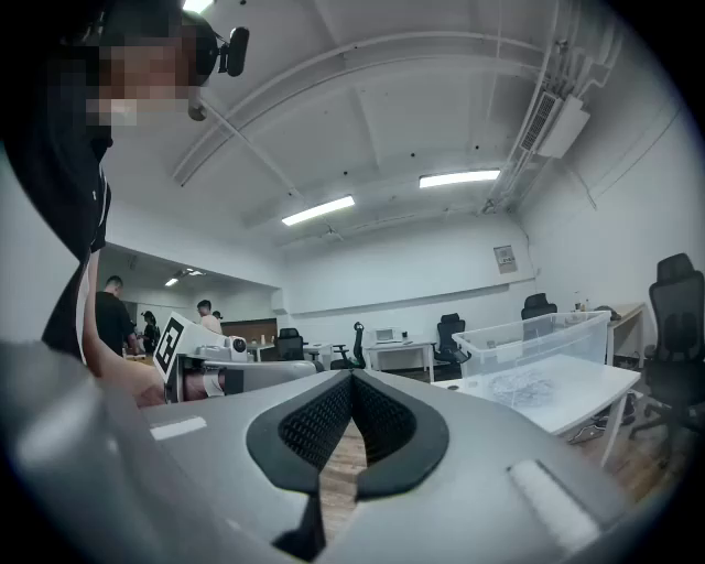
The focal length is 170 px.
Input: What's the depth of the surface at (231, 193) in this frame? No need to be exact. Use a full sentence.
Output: The picture puts the surface at (231, 193) at a depth of 2.3 meters.
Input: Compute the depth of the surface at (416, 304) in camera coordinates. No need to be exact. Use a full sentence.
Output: From the lens, the surface at (416, 304) is about 3.2 meters away.
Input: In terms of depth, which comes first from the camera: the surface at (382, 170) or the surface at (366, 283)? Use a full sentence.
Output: Of the surface at (366, 283) and the surface at (382, 170), the one nearer the lens is the surface at (382, 170).
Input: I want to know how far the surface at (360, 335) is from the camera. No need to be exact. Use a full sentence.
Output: In this image, the depth of the surface at (360, 335) is roughly 2.7 meters.
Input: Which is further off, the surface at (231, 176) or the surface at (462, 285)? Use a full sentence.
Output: Measured from the camera, the farther of the surface at (231, 176) and the surface at (462, 285) is the surface at (462, 285).
